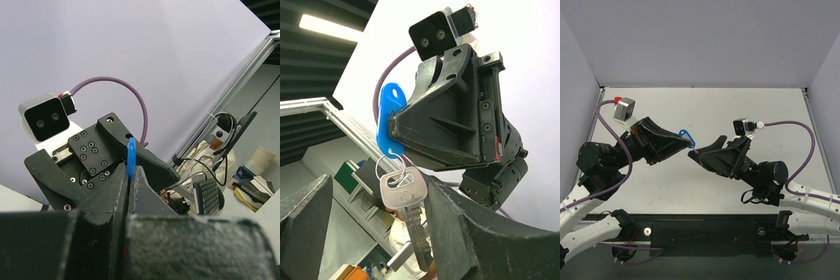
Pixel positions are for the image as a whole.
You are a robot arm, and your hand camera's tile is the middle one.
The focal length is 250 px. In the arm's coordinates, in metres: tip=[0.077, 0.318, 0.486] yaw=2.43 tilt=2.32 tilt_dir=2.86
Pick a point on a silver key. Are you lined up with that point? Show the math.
Silver key: at (407, 206)
Where the gripper would land, going straight down: (385, 187)
Gap right in the image ≈ 0.000 m
Gap up in the image ≈ -0.006 m
Image right, in the arm's axes = (cos(yaw), sin(yaw)) = (cos(2.43), sin(2.43)) = (-0.757, 0.653)
Image up, in the arm's axes = (-sin(yaw), cos(yaw)) = (-0.653, -0.757)
Move = gap right × image right + gap up × image up = 0.000 × (-0.757, 0.653) + (-0.006) × (-0.653, -0.757) = (0.004, 0.005) m
Target = tip + move = (0.077, 0.318) + (0.004, 0.005) = (0.081, 0.323) m
Distance to move = √(0.004² + 0.005²) = 0.006 m
Lined up (within 0.02 m)? 0.006 < 0.02, so yes
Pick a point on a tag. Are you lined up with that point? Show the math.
Tag: at (389, 119)
Where the gripper would land, going straight down: (385, 187)
Gap right in the image ≈ 0.029 m
Gap up in the image ≈ -0.011 m (measured in the arm's xy plane; from this camera angle, the point appears above the landing spot)
Image right, in the arm's axes = (cos(yaw), sin(yaw)) = (cos(2.43), sin(2.43)) = (-0.757, 0.653)
Image up, in the arm's axes = (-sin(yaw), cos(yaw)) = (-0.653, -0.757)
Move = gap right × image right + gap up × image up = 0.029 × (-0.757, 0.653) + (-0.011) × (-0.653, -0.757) = (-0.015, 0.027) m
Target = tip + move = (0.077, 0.318) + (-0.015, 0.027) = (0.062, 0.345) m
Distance to move = √((-0.015)² + 0.027²) = 0.031 m
Lined up (within 0.02 m)? 0.031 ≥ 0.02, so no
